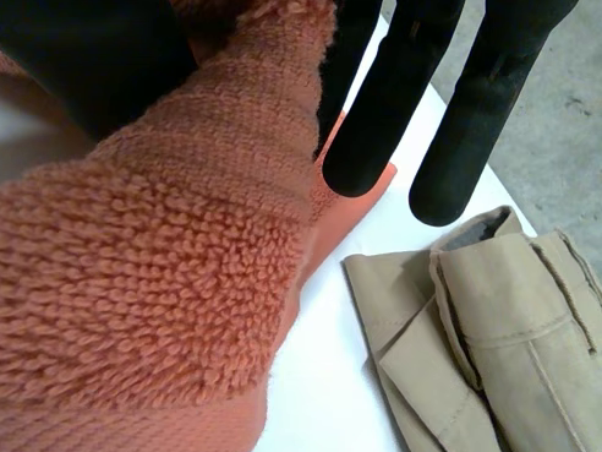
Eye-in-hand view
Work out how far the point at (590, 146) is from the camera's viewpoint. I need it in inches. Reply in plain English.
Estimated at 20.3 inches.
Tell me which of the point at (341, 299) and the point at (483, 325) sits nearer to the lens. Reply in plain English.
That would be the point at (483, 325).
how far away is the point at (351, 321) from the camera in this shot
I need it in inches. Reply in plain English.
It's roughly 8.1 inches from the lens.
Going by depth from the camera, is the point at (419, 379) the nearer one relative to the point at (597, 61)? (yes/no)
yes
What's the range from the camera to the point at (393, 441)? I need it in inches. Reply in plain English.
7.5 inches or so.
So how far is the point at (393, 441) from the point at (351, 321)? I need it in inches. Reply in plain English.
Straight line: 1.9 inches.
